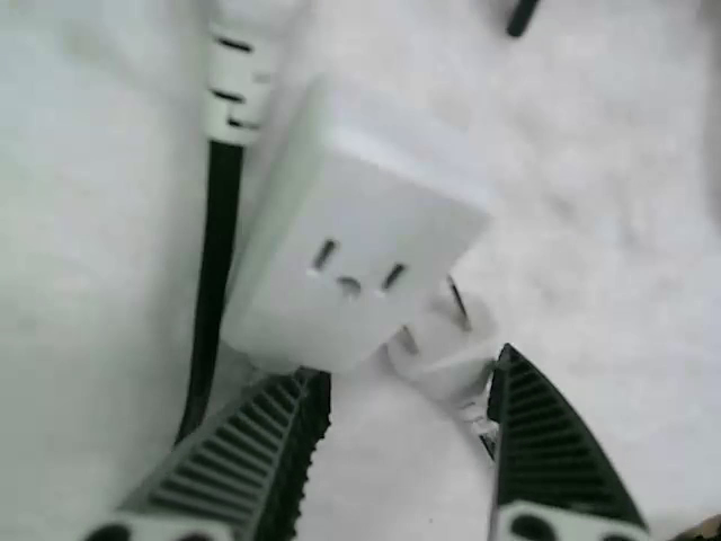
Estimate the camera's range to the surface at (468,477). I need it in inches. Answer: The depth is 6.1 inches.
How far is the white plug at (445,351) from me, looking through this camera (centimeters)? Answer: Its depth is about 12.2 centimeters.
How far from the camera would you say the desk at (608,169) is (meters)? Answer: Depth: 0.106 meters.
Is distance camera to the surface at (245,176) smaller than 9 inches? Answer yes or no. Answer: Yes
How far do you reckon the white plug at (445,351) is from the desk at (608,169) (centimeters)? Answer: approx 5.3 centimeters
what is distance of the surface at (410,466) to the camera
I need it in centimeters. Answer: 14.5 centimeters.
